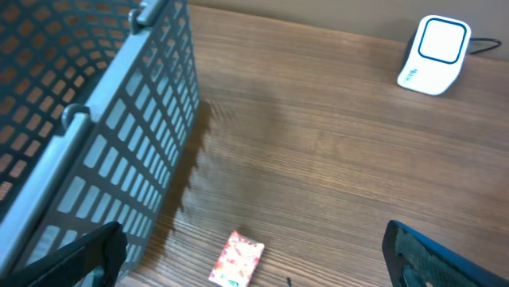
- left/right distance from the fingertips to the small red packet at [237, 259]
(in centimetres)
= left by 2.4
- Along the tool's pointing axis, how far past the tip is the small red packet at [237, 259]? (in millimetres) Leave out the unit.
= 175
